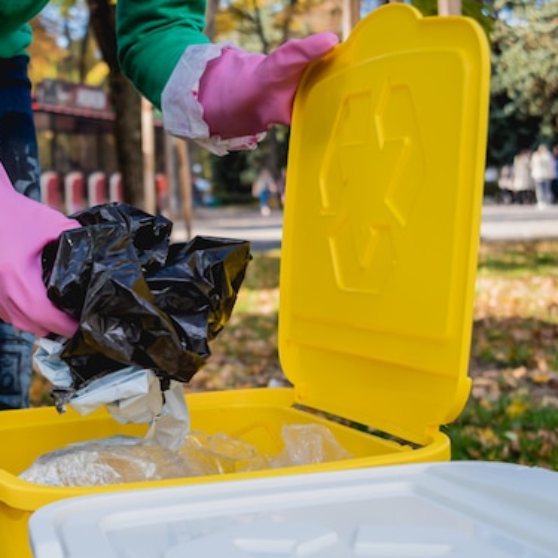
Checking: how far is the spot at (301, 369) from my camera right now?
1.86 metres
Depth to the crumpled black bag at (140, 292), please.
1.46 metres
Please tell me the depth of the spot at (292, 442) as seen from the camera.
1.77 metres
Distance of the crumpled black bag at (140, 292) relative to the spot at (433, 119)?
0.33 metres
